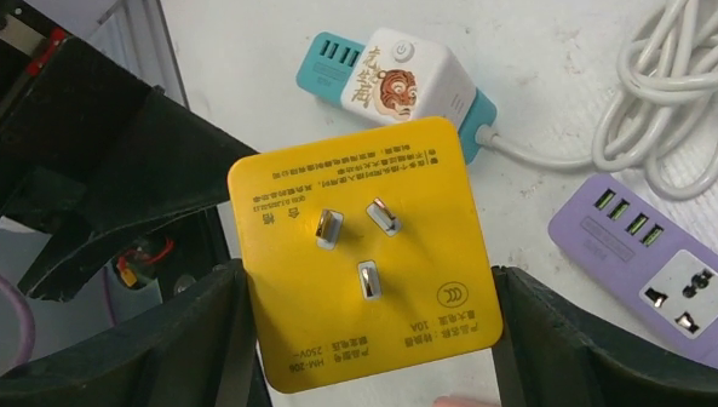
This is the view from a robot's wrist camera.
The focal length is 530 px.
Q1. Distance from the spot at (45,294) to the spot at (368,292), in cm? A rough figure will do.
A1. 17 centimetres.

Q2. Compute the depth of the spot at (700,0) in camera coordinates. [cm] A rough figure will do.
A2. 29 centimetres.

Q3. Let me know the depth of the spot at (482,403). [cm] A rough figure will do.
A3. 32 centimetres.

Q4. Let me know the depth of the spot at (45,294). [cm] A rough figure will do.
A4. 22 centimetres.

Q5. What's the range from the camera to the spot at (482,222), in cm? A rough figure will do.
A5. 35 centimetres.

